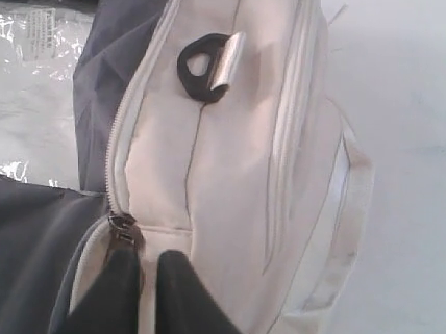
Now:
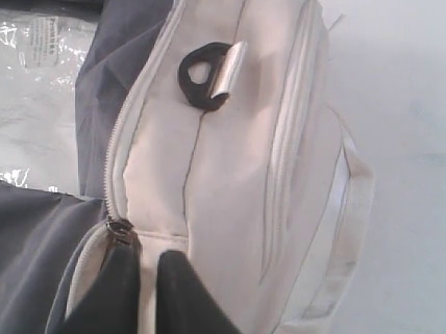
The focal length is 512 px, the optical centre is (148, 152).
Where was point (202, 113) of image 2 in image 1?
[202, 105]
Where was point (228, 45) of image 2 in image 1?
[227, 36]
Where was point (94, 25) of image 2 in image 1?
[91, 17]
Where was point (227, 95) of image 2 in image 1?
[227, 86]
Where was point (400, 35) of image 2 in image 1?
[399, 25]
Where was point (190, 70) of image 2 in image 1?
[188, 62]
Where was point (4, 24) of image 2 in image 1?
[1, 17]
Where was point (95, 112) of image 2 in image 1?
[94, 105]
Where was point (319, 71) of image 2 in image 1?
[319, 61]
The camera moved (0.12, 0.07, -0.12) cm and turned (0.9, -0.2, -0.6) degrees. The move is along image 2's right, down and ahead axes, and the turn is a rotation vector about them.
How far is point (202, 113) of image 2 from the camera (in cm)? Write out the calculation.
Same point in image 1: (202, 105)
Lens distortion: small
Corrected for the turn = (202, 105) rotated by (-0.9, 0.2, 0.6) degrees = (204, 114)
Parallax in x = 204 − 202 = 2 px, too small to triangulate
Estimated depth ≈ 27.6 cm
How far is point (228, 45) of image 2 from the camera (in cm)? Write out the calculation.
Same point in image 1: (227, 36)
Lens distortion: small
Corrected for the turn = (227, 36) rotated by (-0.9, 0.2, 0.6) degrees = (230, 45)
Parallax in x = 230 − 228 = 2 px, too small to triangulate
Estimated depth ≈ 29.3 cm
